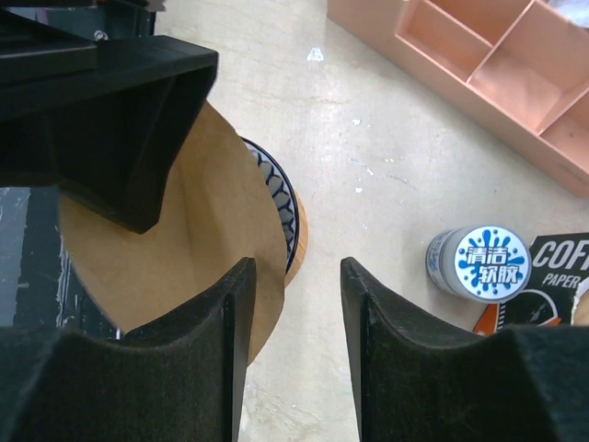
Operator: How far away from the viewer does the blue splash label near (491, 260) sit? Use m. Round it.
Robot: Depth: 0.29 m.
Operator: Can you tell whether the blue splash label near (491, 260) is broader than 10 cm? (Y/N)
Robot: N
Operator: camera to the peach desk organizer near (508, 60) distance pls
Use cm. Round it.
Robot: I'd say 34 cm.
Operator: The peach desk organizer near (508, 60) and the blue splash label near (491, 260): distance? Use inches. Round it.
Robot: roughly 8 in
